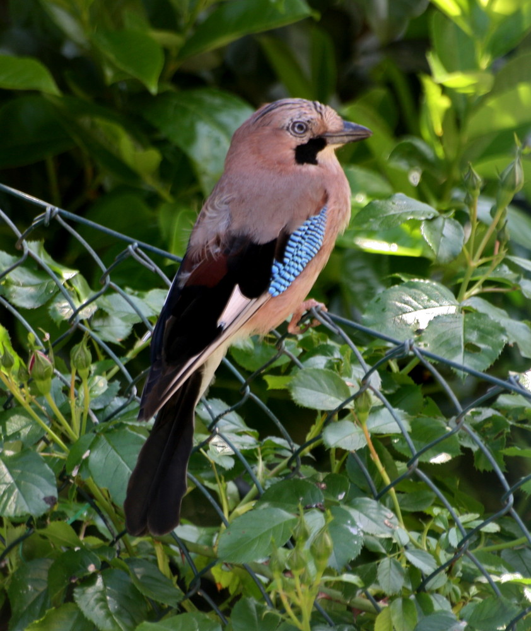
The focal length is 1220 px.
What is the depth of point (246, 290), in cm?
60.6
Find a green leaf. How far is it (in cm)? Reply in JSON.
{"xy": [198, 127], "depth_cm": 81.4}
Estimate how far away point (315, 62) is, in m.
0.973
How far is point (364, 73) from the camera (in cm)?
105.5
